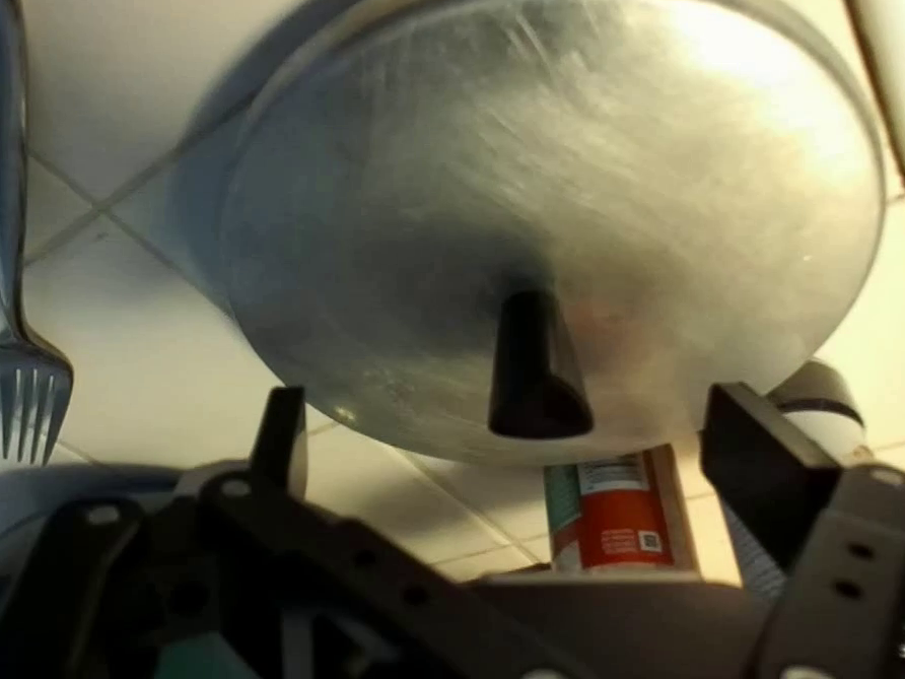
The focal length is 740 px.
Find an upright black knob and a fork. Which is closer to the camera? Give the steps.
Upright black knob: pixel (540, 374), depth ≈ 15.5 cm
Fork: pixel (12, 253), depth ≈ 20.6 cm
Comparison: 15.5 < 20.6
Closer to the camera: upright black knob
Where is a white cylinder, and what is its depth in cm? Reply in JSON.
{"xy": [824, 419], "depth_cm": 21.3}
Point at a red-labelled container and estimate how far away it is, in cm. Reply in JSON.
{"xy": [623, 523], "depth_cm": 23.1}
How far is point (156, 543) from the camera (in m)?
0.108
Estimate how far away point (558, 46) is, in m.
0.132
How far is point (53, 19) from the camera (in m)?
0.166
